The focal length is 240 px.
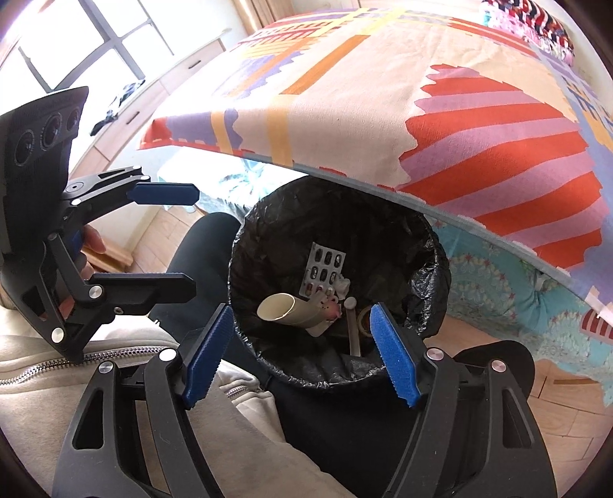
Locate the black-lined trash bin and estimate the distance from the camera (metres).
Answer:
(429, 245), 0.203 metres

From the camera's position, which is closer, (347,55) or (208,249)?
(347,55)

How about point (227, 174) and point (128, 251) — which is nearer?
point (227, 174)

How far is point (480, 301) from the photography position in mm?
311

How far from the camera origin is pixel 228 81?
251mm

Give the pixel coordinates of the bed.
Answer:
(345, 96)

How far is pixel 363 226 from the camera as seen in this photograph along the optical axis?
324mm

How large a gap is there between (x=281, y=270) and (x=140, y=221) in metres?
1.446

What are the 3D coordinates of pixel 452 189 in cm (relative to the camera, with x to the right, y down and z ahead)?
(10.2, -4.2, 13.7)

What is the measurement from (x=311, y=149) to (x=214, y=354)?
6.67 inches

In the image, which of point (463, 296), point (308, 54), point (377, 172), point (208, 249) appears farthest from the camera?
point (208, 249)

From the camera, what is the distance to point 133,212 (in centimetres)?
122.5

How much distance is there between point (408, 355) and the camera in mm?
72

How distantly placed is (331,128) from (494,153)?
121 mm

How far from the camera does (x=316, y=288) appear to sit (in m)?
0.387

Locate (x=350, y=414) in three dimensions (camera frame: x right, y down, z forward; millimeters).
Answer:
(45, 168, 196)

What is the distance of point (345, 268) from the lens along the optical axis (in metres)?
0.378

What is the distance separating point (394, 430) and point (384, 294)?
19.8cm

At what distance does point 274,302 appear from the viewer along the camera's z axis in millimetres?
283
